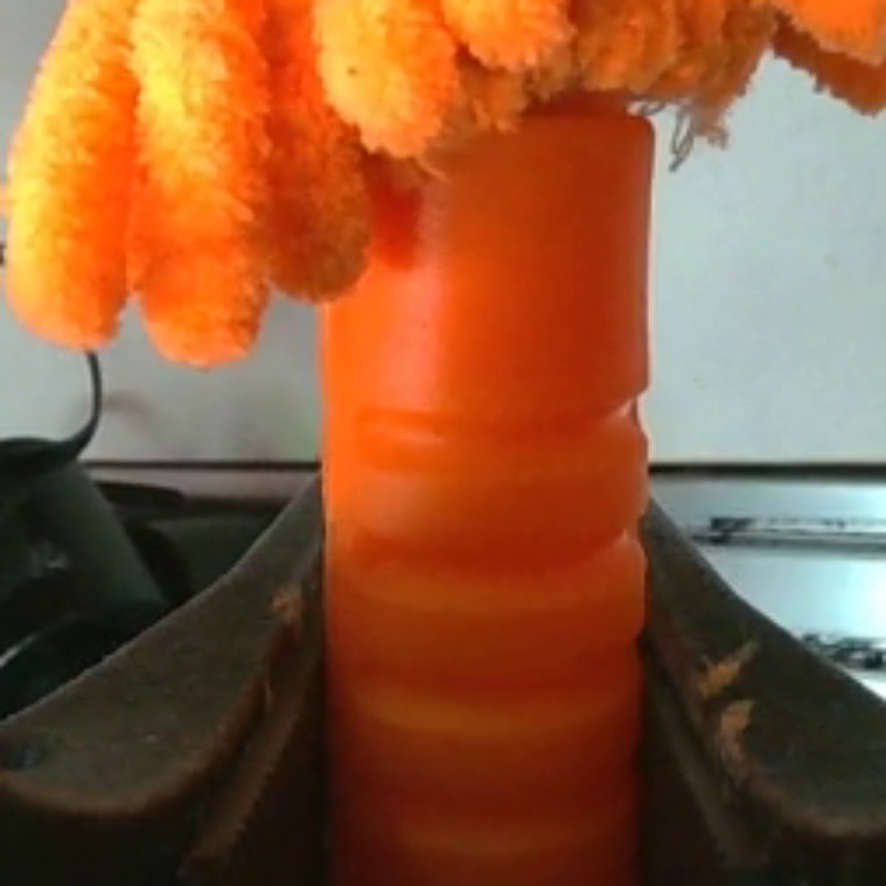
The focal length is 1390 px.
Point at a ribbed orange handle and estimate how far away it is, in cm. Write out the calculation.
Position in the image: (492, 341)
Edge pixels: (330, 639), (635, 642)
Apparent size = √((635 − 330)² + (642 − 639)²) = 305 px
Actual size ≈ 2.3 cm
Depth = focal length × actual size / apparent size = 1390 × 2.3 / 305 = 10.5 cm
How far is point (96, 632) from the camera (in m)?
0.36
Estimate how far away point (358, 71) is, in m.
0.08
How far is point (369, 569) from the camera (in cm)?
10.1
